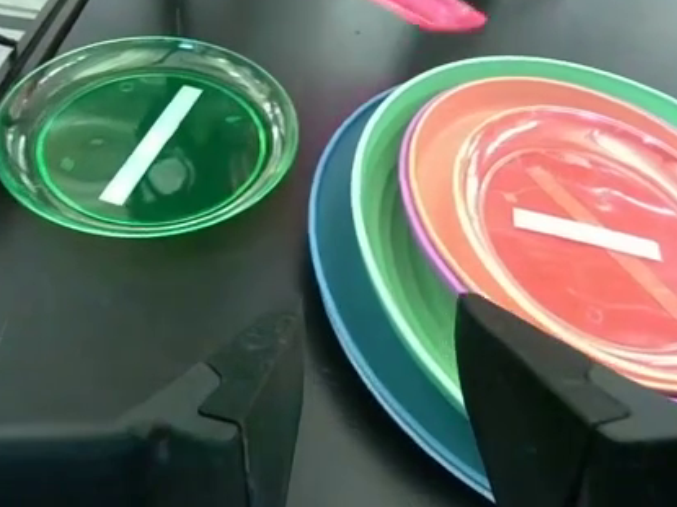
- Give me the range from the camera to the point at (x=671, y=300).
- 23.5 cm.
- Which is the more faraway one, the point at (x=90, y=344) or the pale bar @ (x=622, y=240)?
- The pale bar @ (x=622, y=240).
- Is the point at (x=565, y=317) nearer than 30 cm to the camera or not? Reply YES or NO.
- YES.
- What's the as-the-crow-flies distance from the point at (x=565, y=317) to the pale bar @ (x=622, y=240)?
- 6.7 cm.
- Depth to the point at (x=441, y=361), please.
- 19.1 cm.
- Quick one: the point at (x=26, y=468) or the point at (x=428, y=281), which is farther out from the camera?
- The point at (x=428, y=281).
- Distance of the point at (x=74, y=142) from the lens?
- 27.1 cm.
- I'm wondering how far the point at (x=428, y=281) is from the point at (x=90, y=344).
- 13.7 cm.
